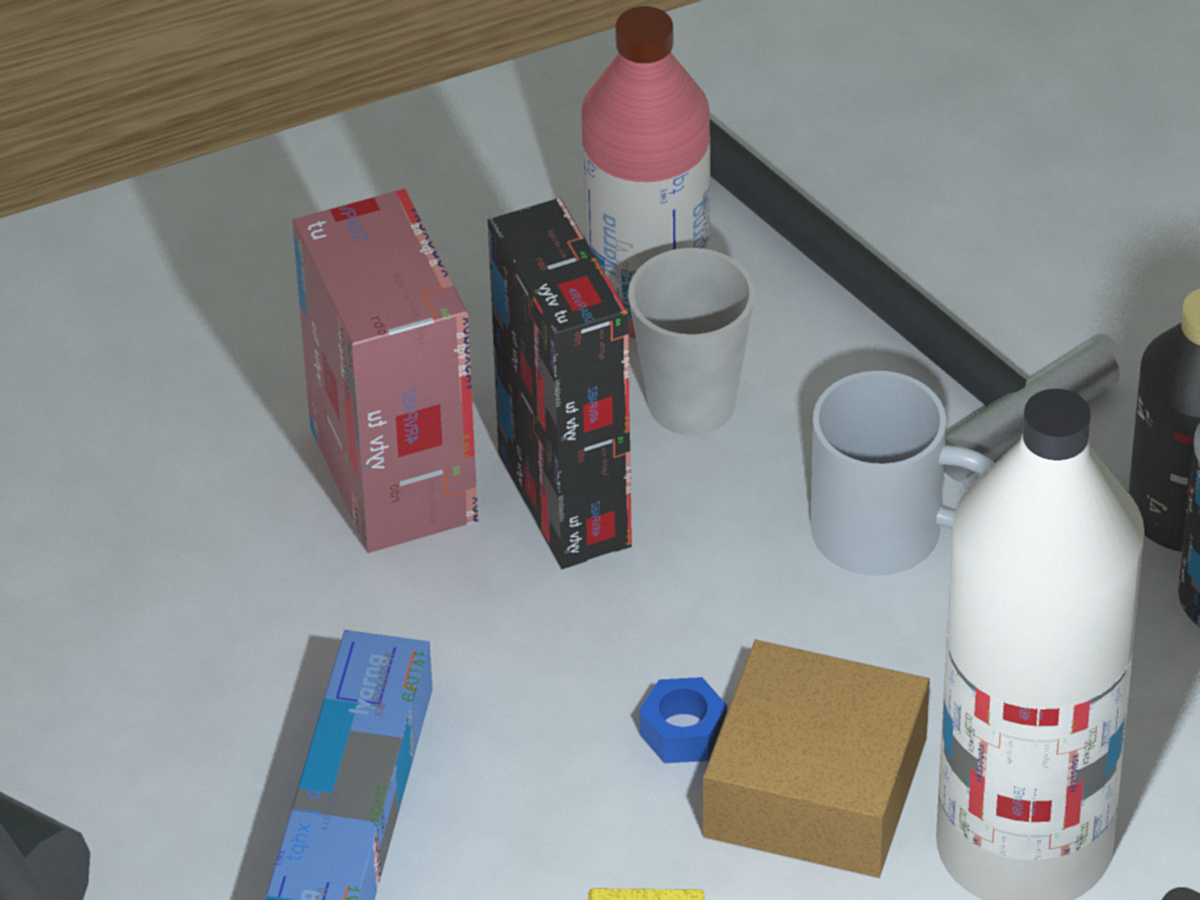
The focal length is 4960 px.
Question: camera to the bottle at x=644, y=153 distance pls
Answer: It's about 2.59 m away.

Question: Could you estimate how far the mug at x=881, y=472 is from the camera?
Answer: Around 2.52 m.

Question: How far does the spot at pixel x=268, y=669 lie from the point of view of this shot?
Answer: Somewhere near 2.54 m.

Question: What's the depth to the spot at pixel x=998, y=371?
Answer: It's 2.64 m away.

Question: Check whether the distance from the camera to the box at x=561, y=382 exceeds 1 m. (Y/N)
Answer: Y

Question: How far into the scene is the spot at pixel x=767, y=703, counting from the camera?
Answer: Approximately 2.46 m.

Question: Identify whichever of the spot at pixel x=229, y=884 and the spot at pixel x=571, y=68 lies farther from the camera.
Answer: The spot at pixel x=571, y=68 is the more distant one.

Question: How far does the camera sit from the spot at pixel x=688, y=698?
Answer: Depth: 2.51 m.

